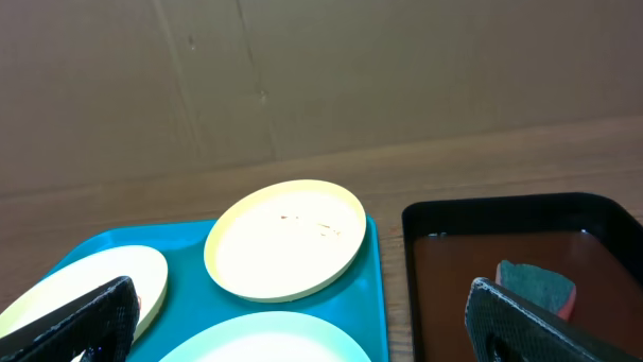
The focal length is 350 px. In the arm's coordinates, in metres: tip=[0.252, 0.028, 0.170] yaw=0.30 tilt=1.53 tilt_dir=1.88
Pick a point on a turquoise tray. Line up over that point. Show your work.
Turquoise tray: at (198, 305)
Where the gripper would land: below the picture
Offset right in the picture ≈ -0.146 m
Offset up in the picture ≈ 0.183 m
Picture right, in the arm's axes = (cos(yaw), sin(yaw)) = (cos(0.30), sin(0.30)) = (0.955, 0.296)
Picture up, in the arm's axes = (-sin(yaw), cos(yaw)) = (-0.296, 0.955)
Move = offset right × picture right + offset up × picture up = -0.146 × (0.955, 0.296) + 0.183 × (-0.296, 0.955) = (-0.194, 0.132) m
Target = tip + move = (0.252, 0.028) + (-0.194, 0.132) = (0.058, 0.160) m
Length of the move = √((-0.194)² + 0.132²) = 0.235 m
Already lined up (within 0.02 m)? 0.235 ≥ 0.02, so no
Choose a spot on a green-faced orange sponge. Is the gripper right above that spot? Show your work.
Green-faced orange sponge: at (538, 283)
Where the gripper would land: below the picture
Offset right in the picture ≈ 0.153 m
Offset up in the picture ≈ 0.126 m
Picture right, in the arm's axes = (cos(yaw), sin(yaw)) = (cos(0.30), sin(0.30)) = (0.955, 0.296)
Picture up, in the arm's axes = (-sin(yaw), cos(yaw)) = (-0.296, 0.955)
Move = offset right × picture right + offset up × picture up = 0.153 × (0.955, 0.296) + 0.126 × (-0.296, 0.955) = (0.109, 0.166) m
Target = tip + move = (0.252, 0.028) + (0.109, 0.166) = (0.361, 0.194) m
Length of the move = √(0.109² + 0.166²) = 0.199 m
Lined up (within 0.02 m)? 0.199 ≥ 0.02, so no
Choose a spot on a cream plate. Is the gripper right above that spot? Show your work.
Cream plate: at (137, 261)
Where the gripper would land: below the picture
Offset right in the picture ≈ -0.242 m
Offset up in the picture ≈ 0.255 m
Picture right, in the arm's axes = (cos(yaw), sin(yaw)) = (cos(0.30), sin(0.30)) = (0.955, 0.296)
Picture up, in the arm's axes = (-sin(yaw), cos(yaw)) = (-0.296, 0.955)
Move = offset right × picture right + offset up × picture up = -0.242 × (0.955, 0.296) + 0.255 × (-0.296, 0.955) = (-0.307, 0.172) m
Target = tip + move = (0.252, 0.028) + (-0.307, 0.172) = (-0.055, 0.200) m
Length of the move = √((-0.307)² + 0.172²) = 0.352 m
Lined up (within 0.02 m)? 0.352 ≥ 0.02, so no
